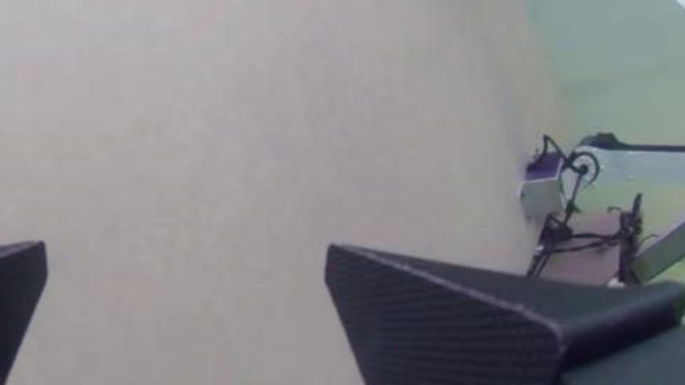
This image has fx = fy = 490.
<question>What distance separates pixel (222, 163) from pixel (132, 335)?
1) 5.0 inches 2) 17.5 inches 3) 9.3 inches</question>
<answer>1</answer>
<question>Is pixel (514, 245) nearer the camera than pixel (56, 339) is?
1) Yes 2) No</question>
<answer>2</answer>
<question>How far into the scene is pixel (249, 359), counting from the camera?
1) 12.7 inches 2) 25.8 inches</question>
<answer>1</answer>
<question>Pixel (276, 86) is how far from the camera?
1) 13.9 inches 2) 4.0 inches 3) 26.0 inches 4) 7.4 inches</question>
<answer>1</answer>
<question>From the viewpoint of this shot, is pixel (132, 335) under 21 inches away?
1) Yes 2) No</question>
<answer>1</answer>
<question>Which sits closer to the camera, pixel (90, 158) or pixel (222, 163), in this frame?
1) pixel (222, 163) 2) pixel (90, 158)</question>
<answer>2</answer>
